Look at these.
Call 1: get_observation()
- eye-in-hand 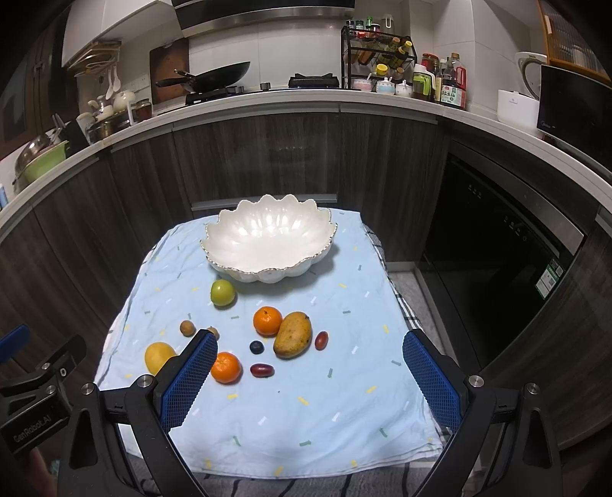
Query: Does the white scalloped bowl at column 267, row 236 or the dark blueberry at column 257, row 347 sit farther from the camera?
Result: white scalloped bowl
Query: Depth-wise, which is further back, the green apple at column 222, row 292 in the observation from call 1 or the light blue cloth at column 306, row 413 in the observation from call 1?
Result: green apple
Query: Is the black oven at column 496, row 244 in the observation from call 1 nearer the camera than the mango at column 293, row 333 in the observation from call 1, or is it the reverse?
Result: mango
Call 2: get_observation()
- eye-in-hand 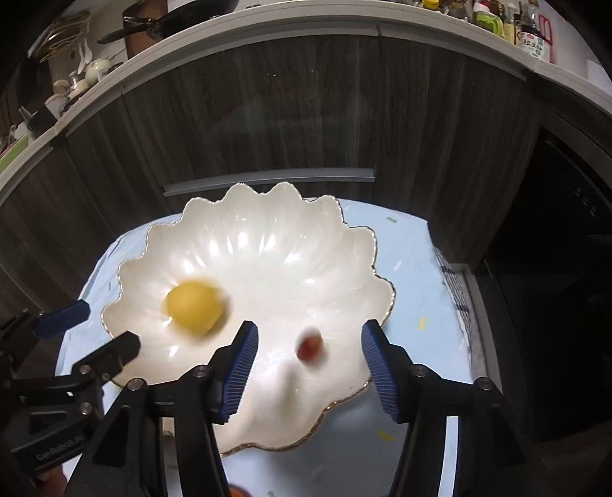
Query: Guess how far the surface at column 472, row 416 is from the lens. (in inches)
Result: 2.0
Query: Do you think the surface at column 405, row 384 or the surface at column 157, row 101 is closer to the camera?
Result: surface at column 405, row 384
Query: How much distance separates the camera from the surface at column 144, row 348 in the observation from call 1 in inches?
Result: 12.6
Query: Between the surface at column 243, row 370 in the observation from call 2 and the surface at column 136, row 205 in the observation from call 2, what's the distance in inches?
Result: 30.9
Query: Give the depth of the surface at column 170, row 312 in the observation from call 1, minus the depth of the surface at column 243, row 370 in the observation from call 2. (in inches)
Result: 11.5
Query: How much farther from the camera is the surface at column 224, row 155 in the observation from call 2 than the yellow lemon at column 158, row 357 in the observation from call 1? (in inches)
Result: 8.7
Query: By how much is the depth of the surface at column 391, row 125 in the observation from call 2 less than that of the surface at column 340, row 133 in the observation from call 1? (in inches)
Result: 11.2
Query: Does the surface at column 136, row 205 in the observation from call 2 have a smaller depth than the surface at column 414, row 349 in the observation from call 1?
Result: no
